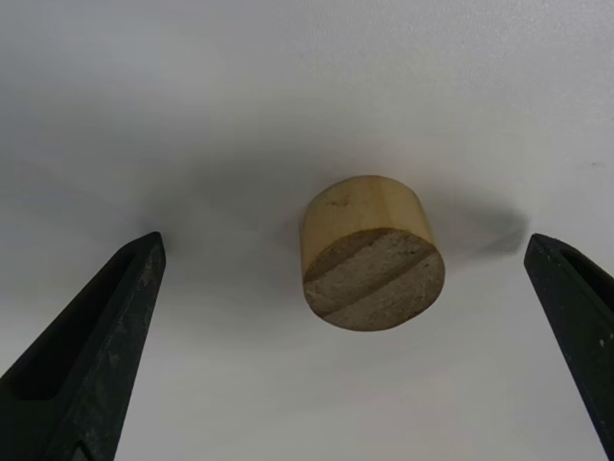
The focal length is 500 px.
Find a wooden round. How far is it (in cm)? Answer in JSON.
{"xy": [370, 255], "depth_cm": 10.6}
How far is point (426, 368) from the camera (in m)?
0.166
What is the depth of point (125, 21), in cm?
9.3
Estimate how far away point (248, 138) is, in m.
0.110
